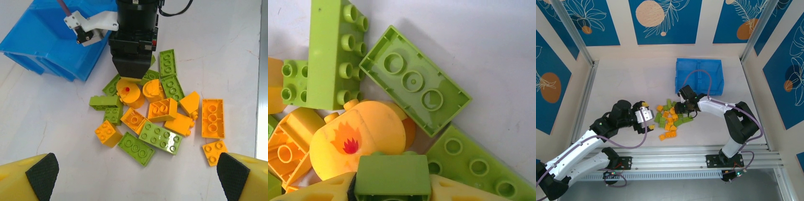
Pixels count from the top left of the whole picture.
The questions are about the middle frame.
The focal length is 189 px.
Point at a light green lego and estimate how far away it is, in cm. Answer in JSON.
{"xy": [393, 180], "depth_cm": 7.7}
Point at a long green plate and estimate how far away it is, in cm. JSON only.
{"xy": [478, 167], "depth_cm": 9.8}
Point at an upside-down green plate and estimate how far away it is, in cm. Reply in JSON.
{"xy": [415, 79], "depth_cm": 11.5}
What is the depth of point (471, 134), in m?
0.12
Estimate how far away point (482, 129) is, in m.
0.11
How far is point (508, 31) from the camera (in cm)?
10.5
